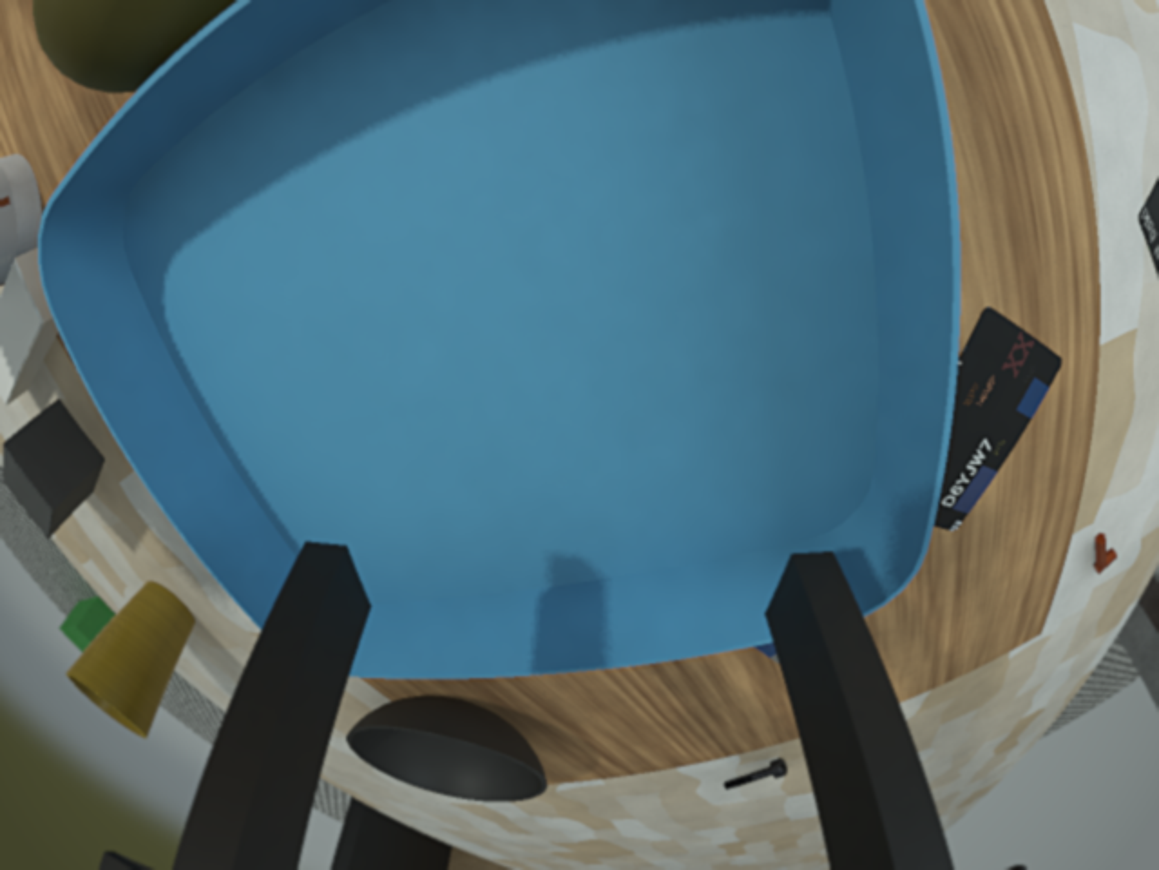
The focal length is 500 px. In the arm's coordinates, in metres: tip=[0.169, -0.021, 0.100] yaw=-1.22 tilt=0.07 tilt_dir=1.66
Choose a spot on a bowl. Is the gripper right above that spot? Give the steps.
Bowl: at (444, 756)
Where the gripper would land: (583, 441)
Offset right in the picture ≈ -0.085 m
Offset up in the picture ≈ -0.253 m
Picture right, in the arm's axes = (cos(yaw), sin(yaw)) = (cos(-1.22), sin(-1.22)) = (0.344, -0.939)
Picture up, in the arm's axes = (-sin(yaw), cos(yaw)) = (0.939, 0.344)
Move = offset right · picture right + offset up · picture up = -0.085 · (0.344, -0.939) + (-0.253) · (0.939, 0.344) = (-0.267, -0.007) m
New position = tip + move = (0.169, -0.021) + (-0.267, -0.007) = (-0.098, -0.028) m
Distance to move = √((-0.267)² + (-0.007)²) = 0.267 m
Lined up (within 0.02 m)? 0.267 ≥ 0.02, so no
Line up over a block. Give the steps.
Block: at (31, 327)
Where the gripper would land: (583, 441)
Offset right in the picture ≈ -0.240 m
Offset up in the picture ≈ 0.053 m
Picture right, in the arm's axes = (cos(yaw), sin(yaw)) = (cos(-1.22), sin(-1.22)) = (0.344, -0.939)
Picture up, in the arm's axes = (-sin(yaw), cos(yaw)) = (0.939, 0.344)
Move = offset right · picture right + offset up · picture up = -0.240 · (0.344, -0.939) + 0.053 · (0.939, 0.344) = (-0.033, 0.244) m
New position = tip + move = (0.169, -0.021) + (-0.033, 0.244) = (0.136, 0.223) m
Distance to move = √((-0.033)² + 0.244²) = 0.246 m
Lined up before the move (within 0.02 m)? 0.246 ≥ 0.02, so no
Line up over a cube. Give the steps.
Cube: at (51, 466)
Where the gripper would land: (583, 441)
Offset right in the picture ≈ -0.266 m
Offset up in the picture ≈ -0.018 m
Picture right, in the arm's axes = (cos(yaw), sin(yaw)) = (cos(-1.22), sin(-1.22)) = (0.344, -0.939)
Picture up, in the arm's axes = (-sin(yaw), cos(yaw)) = (0.939, 0.344)
Move = offset right · picture right + offset up · picture up = -0.266 · (0.344, -0.939) + (-0.018) · (0.939, 0.344) = (-0.108, 0.244) m
New position = tip + move = (0.169, -0.021) + (-0.108, 0.244) = (0.061, 0.223) m
Distance to move = √((-0.108)² + 0.244²) = 0.267 m
Lined up before the move (within 0.02 m)? 0.267 ≥ 0.02, so no
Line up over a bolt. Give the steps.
Bolt: at (772, 769)
Where the gripper would land: (583, 441)
Offset right in the picture ≈ 0.145 m
Offset up in the picture ≈ -0.269 m
Picture right, in the arm's axes = (cos(yaw), sin(yaw)) = (cos(-1.22), sin(-1.22)) = (0.344, -0.939)
Picture up, in the arm's axes = (-sin(yaw), cos(yaw)) = (0.939, 0.344)
Move = offset right · picture right + offset up · picture up = 0.145 · (0.344, -0.939) + (-0.269) · (0.939, 0.344) = (-0.203, -0.229) m
New position = tip + move = (0.169, -0.021) + (-0.203, -0.229) = (-0.034, -0.250) m
Distance to move = √((-0.203)² + (-0.229)²) = 0.306 m
Lined up before the move (within 0.02 m)? 0.306 ≥ 0.02, so no
